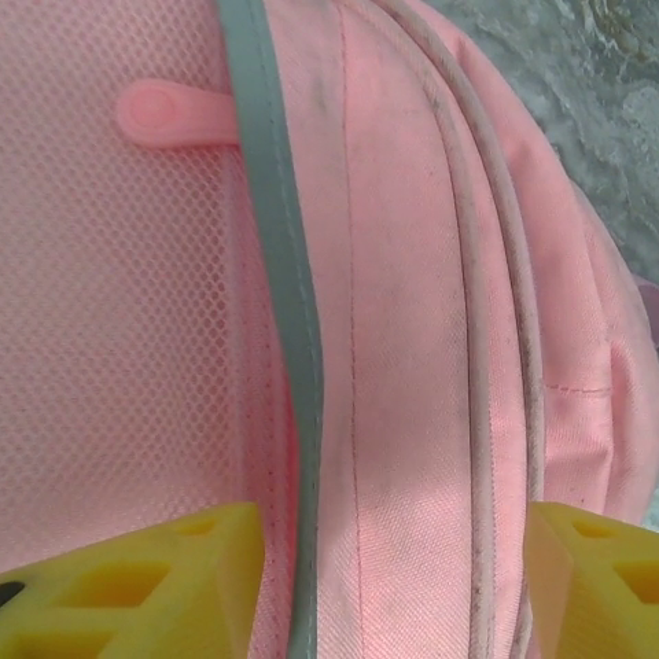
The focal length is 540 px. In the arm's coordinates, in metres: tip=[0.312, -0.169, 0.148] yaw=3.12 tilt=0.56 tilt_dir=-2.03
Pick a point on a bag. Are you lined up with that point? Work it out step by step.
Bag: pixel (393, 275)
Where the gripper would land: (364, 497)
Gap right in the picture ≈ 0.006 m
Gap up in the picture ≈ 0.049 m
Picture right, in the arm's axes = (cos(yaw), sin(yaw)) = (cos(3.12), sin(3.12)) = (-1.000, 0.022)
Picture up, in the arm's axes = (-sin(yaw), cos(yaw)) = (-0.022, -1.000)
Move = gap right * picture right + gap up * picture up = 0.006 * (-1.000, 0.022) + 0.049 * (-0.022, -1.000) = (-0.007, -0.049) m
Target = tip + move = (0.312, -0.169) + (-0.007, -0.049) = (0.305, -0.218) m
Length of the move = sqrt((-0.007)^2 + (-0.049)^2) = 0.049 m
Lined up (within 0.02 m)? 0.049 >= 0.02, so no
